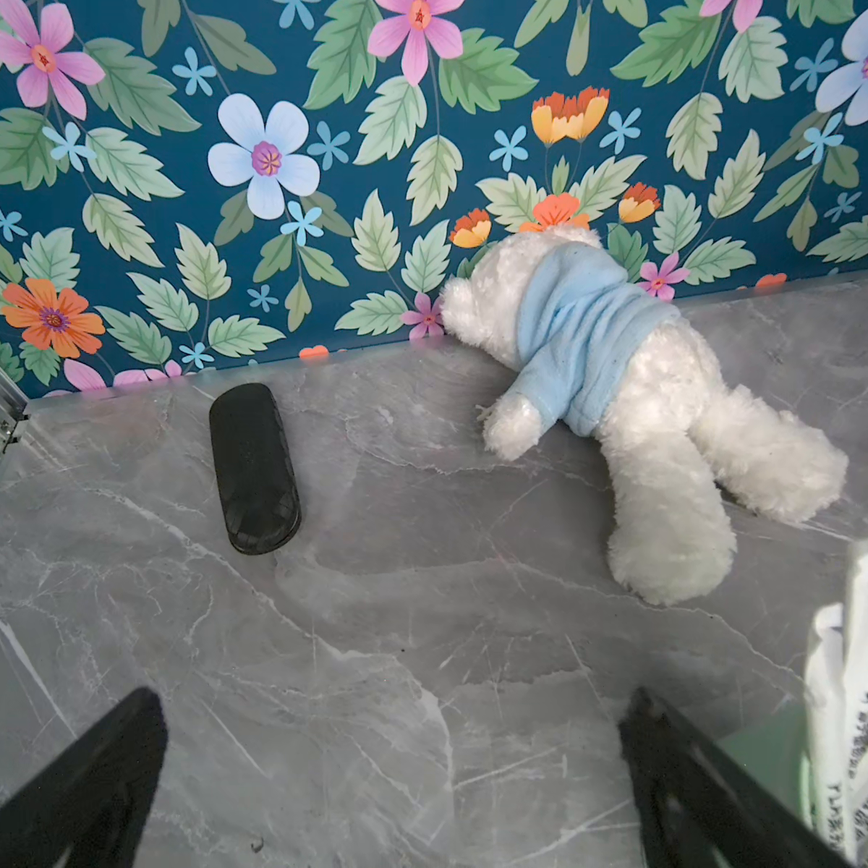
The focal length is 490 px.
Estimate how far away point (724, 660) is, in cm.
30.7
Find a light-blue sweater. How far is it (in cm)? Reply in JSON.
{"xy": [585, 320], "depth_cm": 34.9}
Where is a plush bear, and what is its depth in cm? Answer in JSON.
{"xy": [609, 356], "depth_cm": 33.7}
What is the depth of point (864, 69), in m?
0.384
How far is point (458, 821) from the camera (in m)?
0.272
